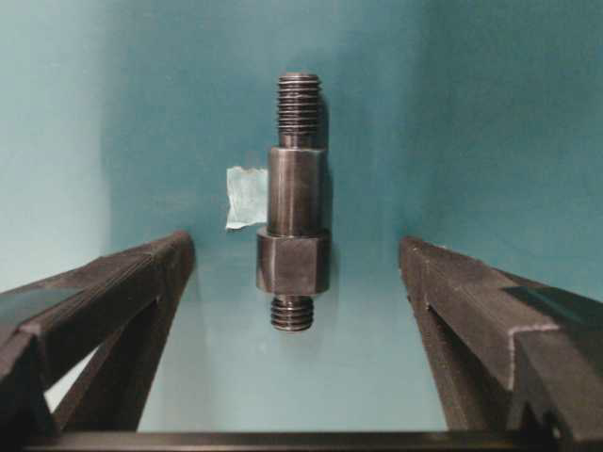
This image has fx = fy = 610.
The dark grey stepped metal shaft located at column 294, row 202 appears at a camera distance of 15.8 centimeters.
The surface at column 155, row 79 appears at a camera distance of 15.8 centimeters.
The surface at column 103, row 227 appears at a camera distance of 16.8 centimeters.
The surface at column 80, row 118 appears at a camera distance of 16.0 centimeters.
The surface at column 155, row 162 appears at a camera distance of 16.4 centimeters.
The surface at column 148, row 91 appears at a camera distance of 15.9 centimeters.
